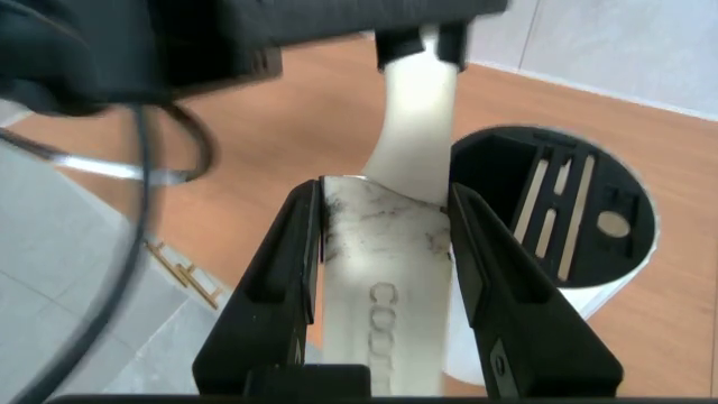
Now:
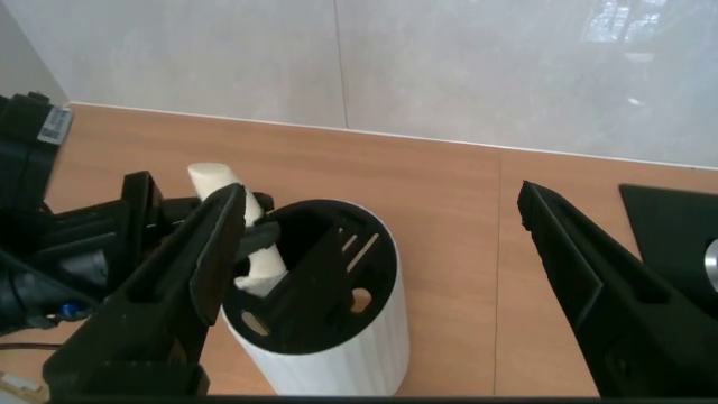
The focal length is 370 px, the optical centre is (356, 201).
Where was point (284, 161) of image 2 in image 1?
hidden
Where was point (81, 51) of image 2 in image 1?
out of view
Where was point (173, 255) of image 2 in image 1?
on the gripper
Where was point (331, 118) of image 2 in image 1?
[504, 54]
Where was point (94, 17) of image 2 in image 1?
out of view
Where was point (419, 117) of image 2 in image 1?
[624, 66]
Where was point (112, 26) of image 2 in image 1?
out of view
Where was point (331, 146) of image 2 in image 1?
[496, 87]
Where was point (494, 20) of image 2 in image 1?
out of view
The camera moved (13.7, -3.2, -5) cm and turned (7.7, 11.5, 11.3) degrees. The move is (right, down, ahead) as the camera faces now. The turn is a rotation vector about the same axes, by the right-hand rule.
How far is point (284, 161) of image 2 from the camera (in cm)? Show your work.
Match in image 1: hidden, so can't triangulate
Estimated depth ≈ 79.4 cm
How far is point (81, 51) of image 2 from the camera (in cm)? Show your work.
Match in image 1: out of view, so can't triangulate
Estimated depth ≈ 87.2 cm
